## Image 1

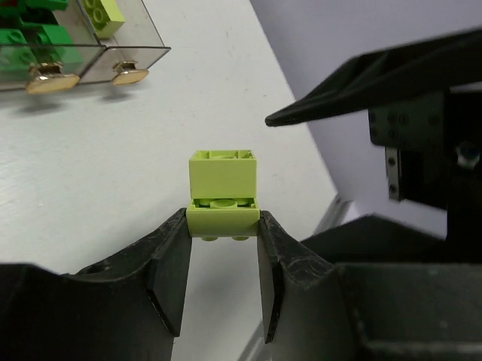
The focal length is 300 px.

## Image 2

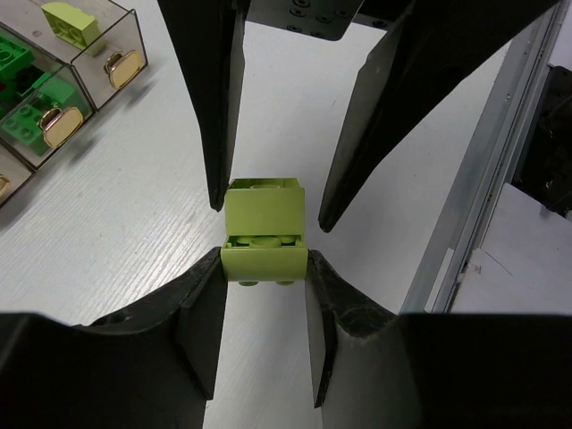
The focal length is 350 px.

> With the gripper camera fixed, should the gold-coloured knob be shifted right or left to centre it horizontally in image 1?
right
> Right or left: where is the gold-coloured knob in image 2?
left
